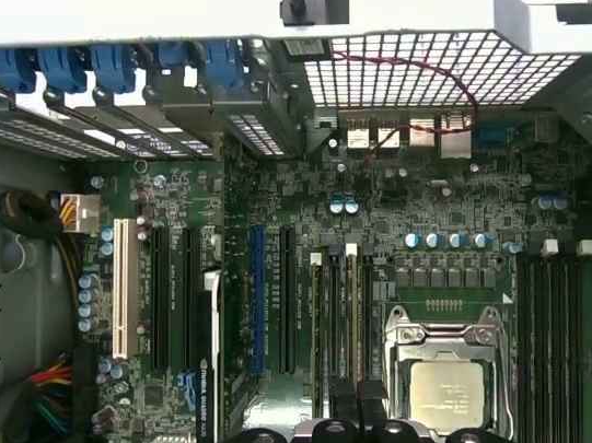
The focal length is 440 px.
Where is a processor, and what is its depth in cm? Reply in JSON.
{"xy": [447, 389], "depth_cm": 25.7}
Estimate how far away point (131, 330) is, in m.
0.27
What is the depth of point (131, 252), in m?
0.27
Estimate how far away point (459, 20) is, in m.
0.12
